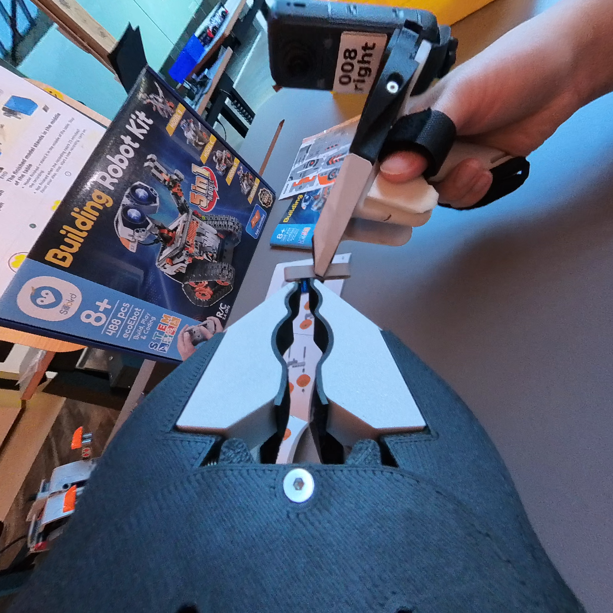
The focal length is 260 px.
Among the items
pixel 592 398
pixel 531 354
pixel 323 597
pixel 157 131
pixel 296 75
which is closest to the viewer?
pixel 323 597

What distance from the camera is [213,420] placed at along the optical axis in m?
0.066

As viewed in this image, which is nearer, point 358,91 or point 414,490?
point 414,490

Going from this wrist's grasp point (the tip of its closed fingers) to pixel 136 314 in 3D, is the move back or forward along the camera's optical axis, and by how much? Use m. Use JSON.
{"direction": "forward", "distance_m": 0.156}

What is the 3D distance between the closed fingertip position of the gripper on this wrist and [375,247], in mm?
152

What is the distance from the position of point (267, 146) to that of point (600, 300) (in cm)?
60.9

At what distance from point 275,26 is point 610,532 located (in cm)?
33.0

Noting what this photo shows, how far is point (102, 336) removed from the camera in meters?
0.288

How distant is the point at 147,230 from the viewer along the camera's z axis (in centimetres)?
31.1

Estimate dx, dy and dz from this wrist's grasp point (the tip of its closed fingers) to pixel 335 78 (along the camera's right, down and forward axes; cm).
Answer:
(2.2, -15.5, 3.8)

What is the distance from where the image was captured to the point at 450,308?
0.204 metres

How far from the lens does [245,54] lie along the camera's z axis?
13.986ft

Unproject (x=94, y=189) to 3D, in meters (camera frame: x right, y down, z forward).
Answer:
(-0.225, -0.125, 0.273)

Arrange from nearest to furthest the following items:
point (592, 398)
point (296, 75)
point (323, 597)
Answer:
point (323, 597)
point (592, 398)
point (296, 75)

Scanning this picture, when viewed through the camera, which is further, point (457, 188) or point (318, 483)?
point (457, 188)

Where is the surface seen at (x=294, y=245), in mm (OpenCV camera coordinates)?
(-17, -85, 359)

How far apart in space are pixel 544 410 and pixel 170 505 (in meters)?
0.195

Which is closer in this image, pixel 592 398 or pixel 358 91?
pixel 592 398

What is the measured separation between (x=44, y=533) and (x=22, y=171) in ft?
1.376

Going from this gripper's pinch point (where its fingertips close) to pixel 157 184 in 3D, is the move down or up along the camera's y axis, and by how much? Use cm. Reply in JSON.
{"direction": "up", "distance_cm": 13.5}

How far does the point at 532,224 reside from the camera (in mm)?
191

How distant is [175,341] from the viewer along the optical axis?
0.345 meters

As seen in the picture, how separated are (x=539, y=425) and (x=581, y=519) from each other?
0.043 meters

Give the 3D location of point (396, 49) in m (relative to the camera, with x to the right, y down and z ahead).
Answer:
(0.045, -0.130, 0.130)

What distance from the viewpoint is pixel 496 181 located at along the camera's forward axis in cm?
17.0

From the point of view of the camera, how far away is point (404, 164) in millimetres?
135

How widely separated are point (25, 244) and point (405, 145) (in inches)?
17.79
